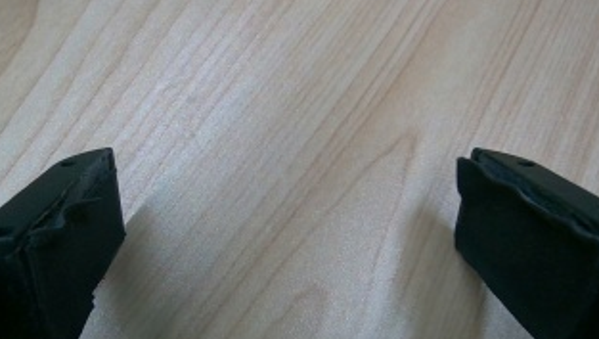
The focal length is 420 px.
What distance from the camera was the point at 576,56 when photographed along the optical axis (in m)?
0.132

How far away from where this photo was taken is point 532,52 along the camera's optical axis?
13.1cm

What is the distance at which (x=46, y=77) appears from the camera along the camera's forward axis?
112mm

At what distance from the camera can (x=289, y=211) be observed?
0.102 metres

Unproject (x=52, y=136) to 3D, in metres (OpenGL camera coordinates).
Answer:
(-0.065, 0.009, -0.104)

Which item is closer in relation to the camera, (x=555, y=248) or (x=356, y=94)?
(x=555, y=248)

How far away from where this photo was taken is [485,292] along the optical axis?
98mm

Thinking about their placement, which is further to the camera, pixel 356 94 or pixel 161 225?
pixel 356 94

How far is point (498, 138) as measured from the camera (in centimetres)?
11.7

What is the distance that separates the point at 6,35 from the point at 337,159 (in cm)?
10.5

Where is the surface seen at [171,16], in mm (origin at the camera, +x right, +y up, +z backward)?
(-39, 47, -125)

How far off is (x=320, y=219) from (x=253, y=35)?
60 mm

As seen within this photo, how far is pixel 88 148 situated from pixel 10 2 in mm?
61

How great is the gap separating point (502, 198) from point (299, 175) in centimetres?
4.5

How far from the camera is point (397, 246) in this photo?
3.95 inches

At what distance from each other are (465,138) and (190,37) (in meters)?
0.083

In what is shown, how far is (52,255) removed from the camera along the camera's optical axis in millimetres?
61

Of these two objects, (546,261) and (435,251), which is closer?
(546,261)

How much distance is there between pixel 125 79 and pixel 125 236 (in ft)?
0.152

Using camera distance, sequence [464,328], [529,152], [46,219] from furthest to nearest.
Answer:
[529,152] → [464,328] → [46,219]

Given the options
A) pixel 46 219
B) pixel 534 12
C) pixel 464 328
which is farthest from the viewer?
pixel 534 12

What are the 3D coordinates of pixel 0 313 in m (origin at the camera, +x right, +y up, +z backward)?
(-0.045, -0.022, -0.057)

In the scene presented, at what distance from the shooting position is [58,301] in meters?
0.062
